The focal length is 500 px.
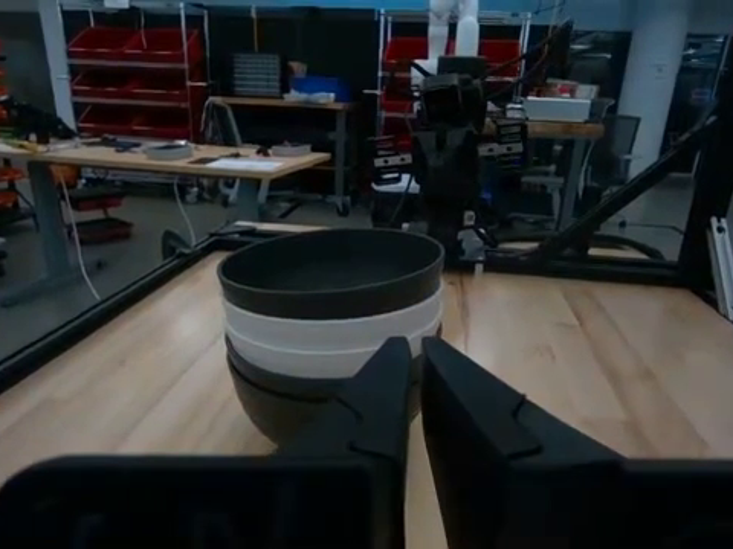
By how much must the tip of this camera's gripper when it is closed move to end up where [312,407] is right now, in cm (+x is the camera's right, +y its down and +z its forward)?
(-4.4, 5.7, 17.5)

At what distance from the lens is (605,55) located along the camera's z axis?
434.9 cm

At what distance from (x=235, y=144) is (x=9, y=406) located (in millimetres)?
3292

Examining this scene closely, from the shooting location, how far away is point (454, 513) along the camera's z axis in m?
0.082

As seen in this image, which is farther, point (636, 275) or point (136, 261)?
point (136, 261)

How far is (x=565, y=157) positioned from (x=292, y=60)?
2845mm

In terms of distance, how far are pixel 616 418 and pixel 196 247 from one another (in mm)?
608

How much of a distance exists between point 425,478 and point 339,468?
1.083 feet

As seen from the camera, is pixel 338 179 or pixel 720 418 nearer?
pixel 720 418

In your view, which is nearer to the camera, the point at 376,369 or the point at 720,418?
the point at 376,369

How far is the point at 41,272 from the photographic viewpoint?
3053 mm

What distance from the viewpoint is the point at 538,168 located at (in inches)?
103.80

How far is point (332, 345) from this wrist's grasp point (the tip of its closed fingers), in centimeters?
16.7

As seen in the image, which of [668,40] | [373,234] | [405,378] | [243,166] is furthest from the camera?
[668,40]

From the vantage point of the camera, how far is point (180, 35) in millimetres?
4471

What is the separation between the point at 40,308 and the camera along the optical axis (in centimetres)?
258.1

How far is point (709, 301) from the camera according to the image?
67.9cm

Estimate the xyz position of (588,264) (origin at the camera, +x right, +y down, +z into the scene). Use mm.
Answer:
(344, -15, 757)

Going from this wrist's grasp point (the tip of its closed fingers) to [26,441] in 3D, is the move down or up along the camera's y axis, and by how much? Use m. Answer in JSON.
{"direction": "down", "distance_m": 0.100}

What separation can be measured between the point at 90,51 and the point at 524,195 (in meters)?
4.153

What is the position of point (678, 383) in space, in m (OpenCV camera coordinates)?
(0.303, 0.106, 0.468)

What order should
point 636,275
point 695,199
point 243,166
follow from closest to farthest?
point 695,199
point 636,275
point 243,166

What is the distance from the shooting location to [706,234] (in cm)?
67.2

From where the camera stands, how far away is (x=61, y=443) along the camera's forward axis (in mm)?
356

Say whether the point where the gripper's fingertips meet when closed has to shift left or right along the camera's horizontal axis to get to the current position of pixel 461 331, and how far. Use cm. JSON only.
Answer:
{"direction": "right", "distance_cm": 9.5}

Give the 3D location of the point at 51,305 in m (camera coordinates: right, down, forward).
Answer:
(-1.652, 0.165, 2.606)

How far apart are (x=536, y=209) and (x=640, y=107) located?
2.465 meters
